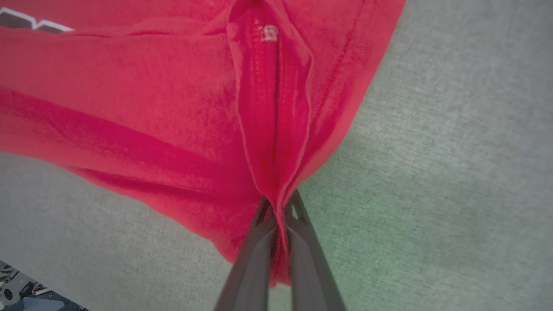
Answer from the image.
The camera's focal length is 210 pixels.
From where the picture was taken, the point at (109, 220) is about 12.9 cm away.
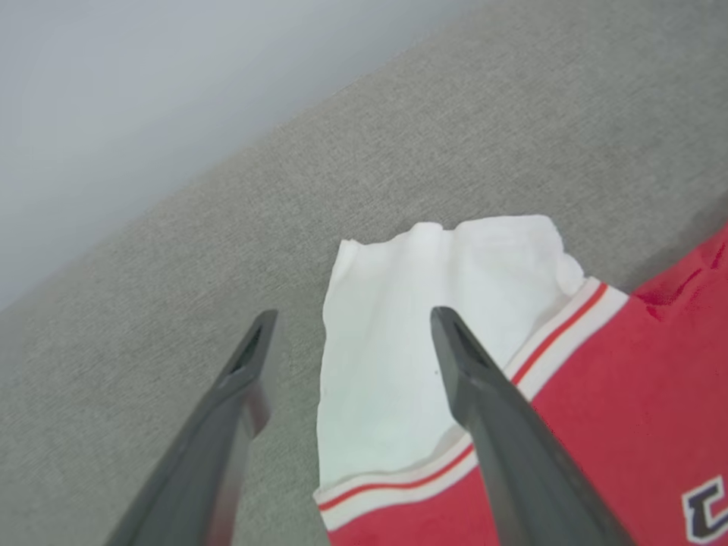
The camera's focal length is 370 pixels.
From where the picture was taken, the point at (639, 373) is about 16.6 cm away.
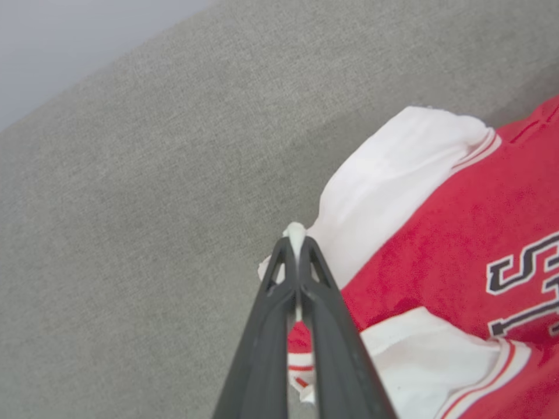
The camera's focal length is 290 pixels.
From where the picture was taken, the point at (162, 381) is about 21.0 cm away.
